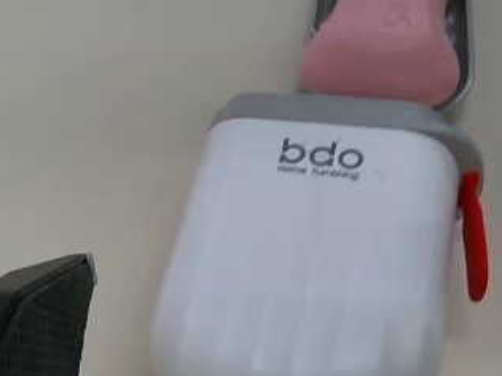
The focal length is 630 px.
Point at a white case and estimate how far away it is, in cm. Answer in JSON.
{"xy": [300, 317], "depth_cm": 12.4}
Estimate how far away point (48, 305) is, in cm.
8.2
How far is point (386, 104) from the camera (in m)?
0.15
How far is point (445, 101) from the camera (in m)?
0.19
